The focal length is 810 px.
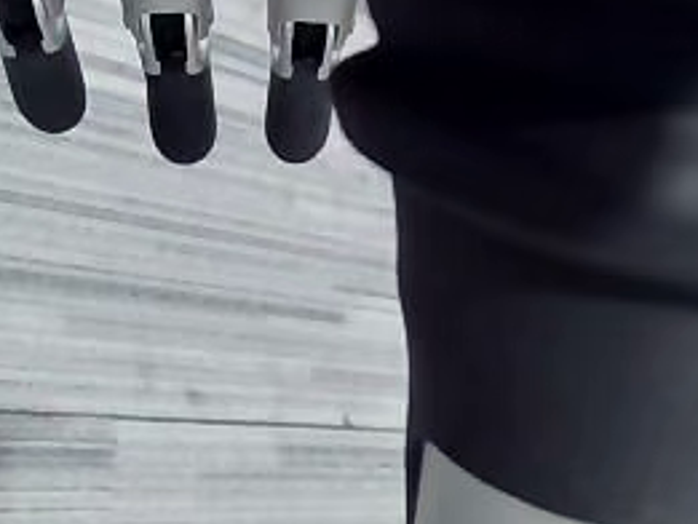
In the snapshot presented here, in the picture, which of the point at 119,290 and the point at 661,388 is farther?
the point at 119,290

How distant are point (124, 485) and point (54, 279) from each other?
6.85 inches

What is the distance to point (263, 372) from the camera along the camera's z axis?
0.734m

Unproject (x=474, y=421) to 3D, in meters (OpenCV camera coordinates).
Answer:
(0.010, 0.012, 0.064)

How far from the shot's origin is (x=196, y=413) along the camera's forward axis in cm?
68.6

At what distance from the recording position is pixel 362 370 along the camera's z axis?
2.624 ft

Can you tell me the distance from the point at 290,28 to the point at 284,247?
0.651 m

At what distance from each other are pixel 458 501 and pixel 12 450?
23.69 inches

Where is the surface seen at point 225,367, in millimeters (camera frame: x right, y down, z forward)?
(-110, 93, 713)

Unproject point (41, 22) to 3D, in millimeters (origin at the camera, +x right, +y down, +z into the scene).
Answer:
(-59, -46, 153)

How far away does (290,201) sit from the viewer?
81.2 cm

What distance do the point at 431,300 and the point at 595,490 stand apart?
1.8 cm

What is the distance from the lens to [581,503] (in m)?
0.061

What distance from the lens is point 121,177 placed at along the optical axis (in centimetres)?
71.4

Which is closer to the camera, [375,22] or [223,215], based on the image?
[375,22]

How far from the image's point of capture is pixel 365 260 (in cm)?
84.5

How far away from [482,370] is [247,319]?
0.689 metres

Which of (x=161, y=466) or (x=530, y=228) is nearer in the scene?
(x=530, y=228)

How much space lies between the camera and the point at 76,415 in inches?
24.75

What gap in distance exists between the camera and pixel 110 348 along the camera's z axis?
660 millimetres

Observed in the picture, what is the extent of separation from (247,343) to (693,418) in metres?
0.690
